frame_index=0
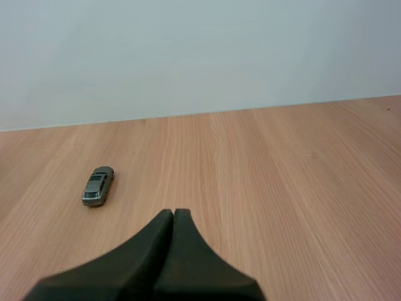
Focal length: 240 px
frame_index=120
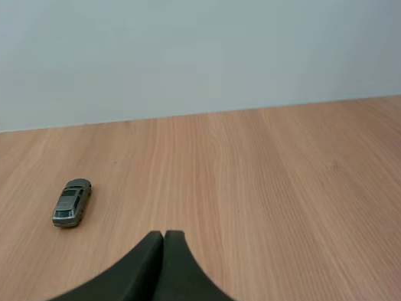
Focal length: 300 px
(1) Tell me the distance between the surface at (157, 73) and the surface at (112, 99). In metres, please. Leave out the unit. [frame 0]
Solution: 0.103
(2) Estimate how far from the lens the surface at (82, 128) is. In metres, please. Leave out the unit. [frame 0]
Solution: 0.476
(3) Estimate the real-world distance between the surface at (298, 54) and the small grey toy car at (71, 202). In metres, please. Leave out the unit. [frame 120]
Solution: 0.362
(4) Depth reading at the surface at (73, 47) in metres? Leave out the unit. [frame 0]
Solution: 0.403
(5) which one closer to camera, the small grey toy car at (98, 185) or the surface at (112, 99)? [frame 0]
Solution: small grey toy car at (98, 185)
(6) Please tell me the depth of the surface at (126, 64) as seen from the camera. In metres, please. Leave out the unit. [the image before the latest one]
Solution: 0.423
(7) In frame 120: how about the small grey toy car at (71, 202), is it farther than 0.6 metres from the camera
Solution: No.
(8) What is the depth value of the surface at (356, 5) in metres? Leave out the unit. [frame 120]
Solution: 0.403
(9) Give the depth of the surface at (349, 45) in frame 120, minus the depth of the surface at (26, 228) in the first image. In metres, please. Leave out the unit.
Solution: 0.153
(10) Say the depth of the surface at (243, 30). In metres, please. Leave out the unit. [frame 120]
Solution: 0.417
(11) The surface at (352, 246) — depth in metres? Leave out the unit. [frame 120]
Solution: 0.247
